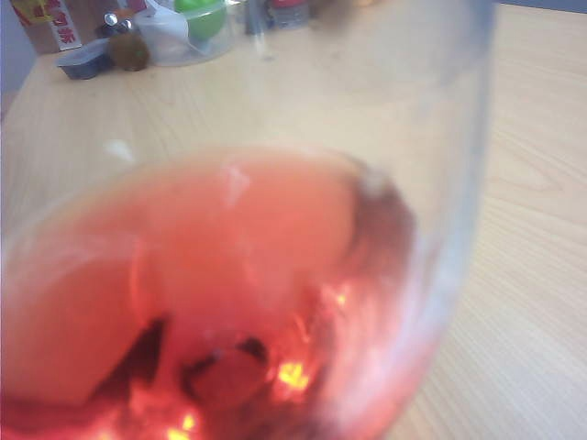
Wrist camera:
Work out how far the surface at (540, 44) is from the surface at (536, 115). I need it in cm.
Roughly 22.6 cm.
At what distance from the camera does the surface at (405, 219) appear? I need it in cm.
Roughly 28.6 cm from the viewpoint.
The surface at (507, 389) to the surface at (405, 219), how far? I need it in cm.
The distance is about 13.1 cm.
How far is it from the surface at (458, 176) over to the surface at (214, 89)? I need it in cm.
Just about 41.8 cm.
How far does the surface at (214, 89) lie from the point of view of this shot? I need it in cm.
It's roughly 61.6 cm from the lens.
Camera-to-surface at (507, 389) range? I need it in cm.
Roughly 17.7 cm.
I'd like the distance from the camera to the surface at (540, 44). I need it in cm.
The depth is 53.6 cm.
